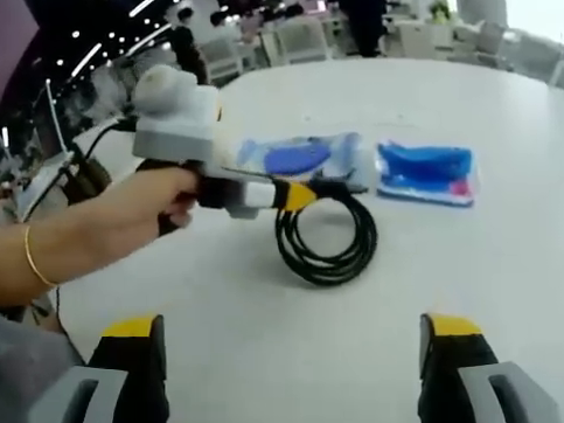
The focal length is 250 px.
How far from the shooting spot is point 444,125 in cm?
36.8

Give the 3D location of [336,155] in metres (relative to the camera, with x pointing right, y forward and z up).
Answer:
(0.079, 0.344, 0.080)

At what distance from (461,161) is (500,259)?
5.19 inches

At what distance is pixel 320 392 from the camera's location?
0.160 metres

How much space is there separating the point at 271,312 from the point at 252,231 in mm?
113

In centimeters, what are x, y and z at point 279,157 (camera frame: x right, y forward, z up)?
(-0.4, 39.2, 8.7)

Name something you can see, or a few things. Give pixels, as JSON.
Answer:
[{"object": "gold bracelet", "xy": [29, 257]}, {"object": "bench", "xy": [519, 285]}, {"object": "coiled cable", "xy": [326, 241]}]

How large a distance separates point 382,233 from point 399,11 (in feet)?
16.734

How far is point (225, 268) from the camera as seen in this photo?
27.9 centimetres

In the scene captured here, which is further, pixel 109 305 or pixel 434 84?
pixel 434 84

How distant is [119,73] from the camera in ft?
13.037

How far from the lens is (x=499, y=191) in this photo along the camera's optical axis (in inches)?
9.33

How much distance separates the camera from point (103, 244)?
14.4cm

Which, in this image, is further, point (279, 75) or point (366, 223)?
point (279, 75)

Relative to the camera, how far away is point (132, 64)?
4.014m

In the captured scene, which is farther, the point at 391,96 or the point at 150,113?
the point at 391,96

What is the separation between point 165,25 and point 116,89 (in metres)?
1.759

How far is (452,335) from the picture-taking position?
7.3 centimetres
